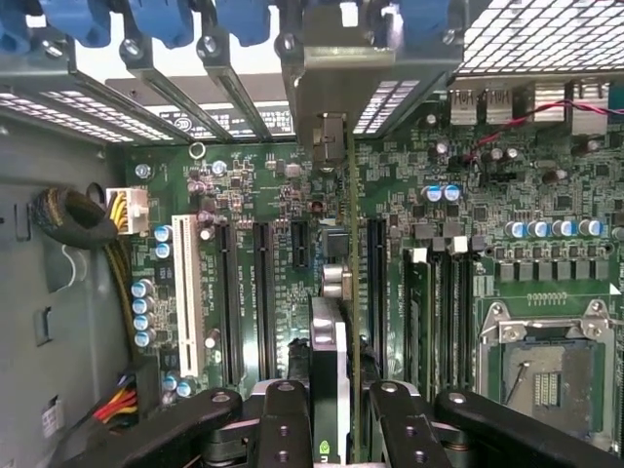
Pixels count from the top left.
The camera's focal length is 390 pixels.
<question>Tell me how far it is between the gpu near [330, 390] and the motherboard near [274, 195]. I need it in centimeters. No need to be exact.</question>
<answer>12 cm</answer>
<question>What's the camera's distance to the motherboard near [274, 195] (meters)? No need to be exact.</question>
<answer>0.21 m</answer>
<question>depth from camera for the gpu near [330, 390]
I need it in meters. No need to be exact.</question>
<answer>0.12 m</answer>
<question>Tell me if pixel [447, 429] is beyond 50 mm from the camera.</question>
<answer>yes</answer>
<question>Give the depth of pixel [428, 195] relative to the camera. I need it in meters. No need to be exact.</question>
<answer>0.20 m</answer>
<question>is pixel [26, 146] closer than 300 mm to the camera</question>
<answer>yes</answer>
